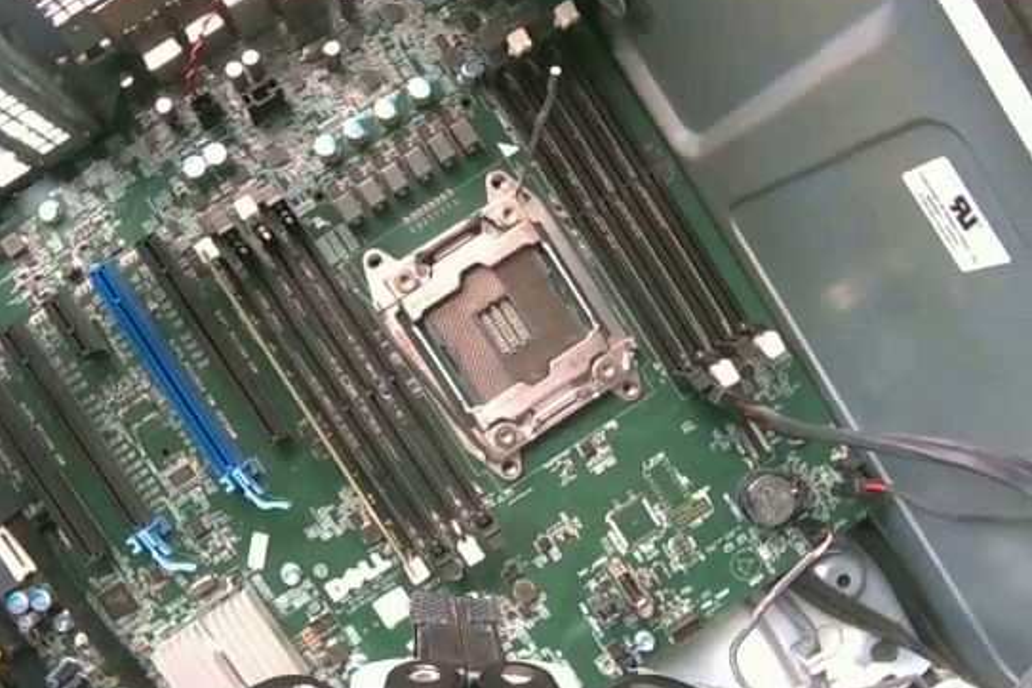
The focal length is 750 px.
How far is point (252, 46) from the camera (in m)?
0.28
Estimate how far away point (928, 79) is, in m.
0.17
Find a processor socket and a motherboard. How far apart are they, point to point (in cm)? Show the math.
Processor socket: pixel (494, 311), depth ≈ 28.6 cm
Motherboard: pixel (383, 321), depth ≈ 28.5 cm
Gap across the image ≈ 4.2 cm
Depth gap = 28.6 - 28.5 = 0.1 cm
Straight-line distance = sqrt(gap across the image^2 + depth gap^2) = sqrt(4.2^2 + 0.1^2) = 4.2 cm
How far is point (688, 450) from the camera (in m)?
0.29
